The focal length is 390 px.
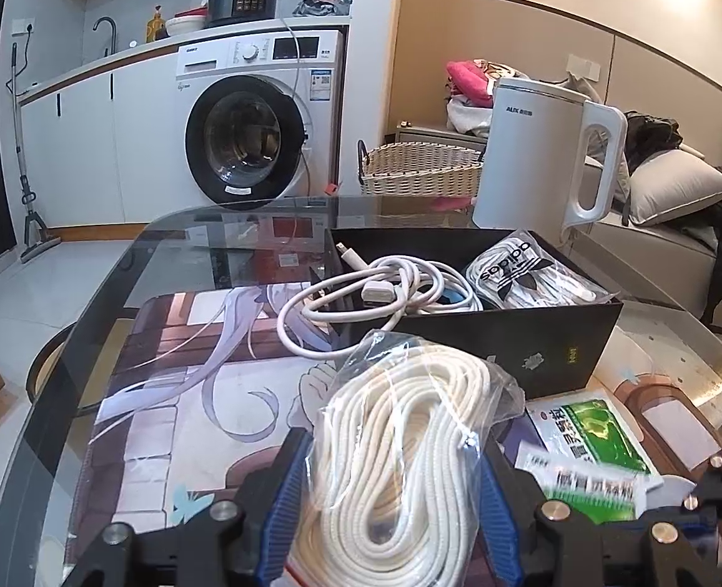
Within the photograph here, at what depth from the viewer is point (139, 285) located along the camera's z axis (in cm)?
36.6

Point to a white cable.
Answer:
[369,303]

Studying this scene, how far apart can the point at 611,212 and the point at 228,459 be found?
1359 millimetres

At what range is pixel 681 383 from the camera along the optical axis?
243 mm

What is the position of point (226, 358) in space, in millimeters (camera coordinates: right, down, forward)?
(-96, 44, 259)

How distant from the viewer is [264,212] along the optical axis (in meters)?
0.564

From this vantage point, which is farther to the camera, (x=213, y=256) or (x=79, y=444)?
(x=213, y=256)

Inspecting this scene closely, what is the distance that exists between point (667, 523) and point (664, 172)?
150.8 centimetres

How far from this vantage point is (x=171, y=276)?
38.6 centimetres

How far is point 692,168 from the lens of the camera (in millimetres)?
951

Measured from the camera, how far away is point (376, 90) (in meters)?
1.160

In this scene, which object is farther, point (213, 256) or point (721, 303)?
point (721, 303)

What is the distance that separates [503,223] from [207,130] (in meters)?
1.146

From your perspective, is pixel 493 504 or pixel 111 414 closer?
pixel 493 504

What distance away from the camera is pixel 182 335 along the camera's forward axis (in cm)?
27.8

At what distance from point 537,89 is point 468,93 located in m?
1.070

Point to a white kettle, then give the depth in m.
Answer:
[544,160], 0.429 m

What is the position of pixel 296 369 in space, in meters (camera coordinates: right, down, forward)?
(-0.044, 0.050, 0.252)

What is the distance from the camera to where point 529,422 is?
21.3 cm

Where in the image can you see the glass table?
(100, 322)
